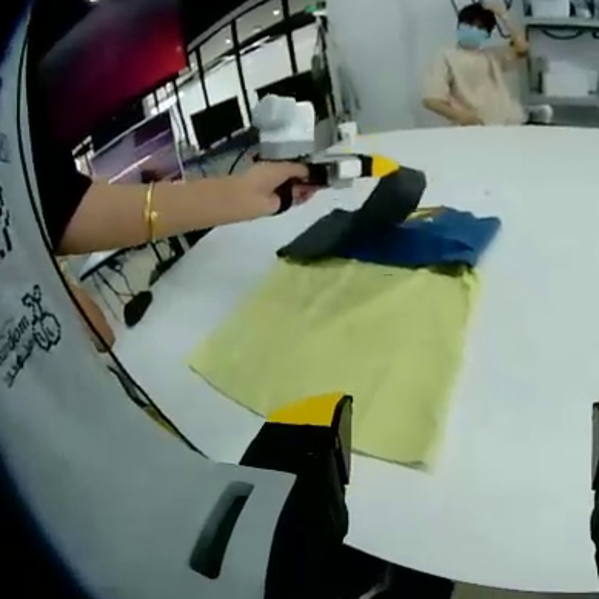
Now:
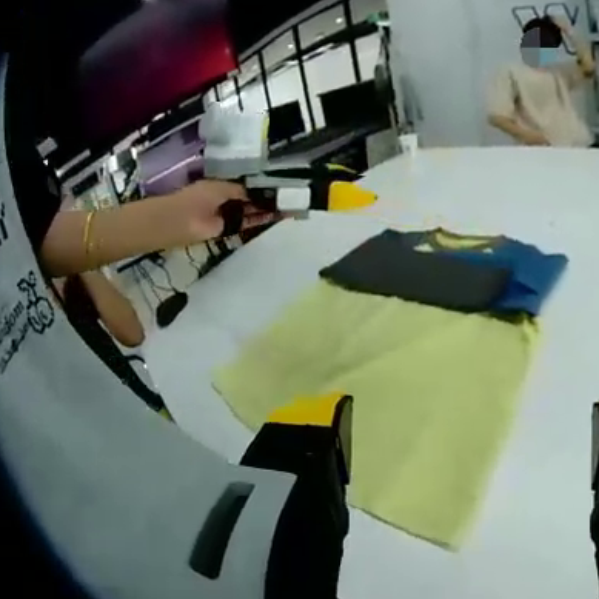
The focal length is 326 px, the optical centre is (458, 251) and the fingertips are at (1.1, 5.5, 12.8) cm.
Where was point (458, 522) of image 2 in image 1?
[425, 444]
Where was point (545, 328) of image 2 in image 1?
[483, 279]
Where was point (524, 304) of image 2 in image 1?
[463, 257]
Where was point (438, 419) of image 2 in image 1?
[398, 359]
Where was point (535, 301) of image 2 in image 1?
[472, 255]
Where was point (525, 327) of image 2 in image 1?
[465, 277]
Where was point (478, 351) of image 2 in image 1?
[426, 301]
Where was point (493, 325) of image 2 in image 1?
[438, 278]
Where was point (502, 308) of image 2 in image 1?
[444, 262]
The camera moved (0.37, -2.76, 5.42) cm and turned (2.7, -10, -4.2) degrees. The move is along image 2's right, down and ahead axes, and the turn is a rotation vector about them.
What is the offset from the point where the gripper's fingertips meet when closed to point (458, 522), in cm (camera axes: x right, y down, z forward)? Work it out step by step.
Same point in image 1: (425, 444)
Lens distortion: too large to triangulate
Depth by eye ≈ 18.1 cm
Right of the camera ≈ 0.0 cm
Down from the camera ≈ 20.2 cm
From the fingertips = (right, down, depth) − fingertips = (0.0, 20.2, 18.1) − (1.1, 5.5, 12.8) = (-1.1, 14.7, 5.3) cm
If I closed now, would that point be between the fingertips? no
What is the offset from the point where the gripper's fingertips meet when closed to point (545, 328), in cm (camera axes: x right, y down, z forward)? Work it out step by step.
Same point in image 1: (483, 279)
Lens distortion: too large to triangulate
Depth by eye ≈ 35.3 cm
Right of the camera ≈ 9.9 cm
Down from the camera ≈ 8.8 cm
From the fingertips = (right, down, depth) − fingertips = (9.9, 8.8, 35.3) − (1.1, 5.5, 12.8) = (8.8, 3.3, 22.5) cm
If I closed now, would that point be between the fingertips? no
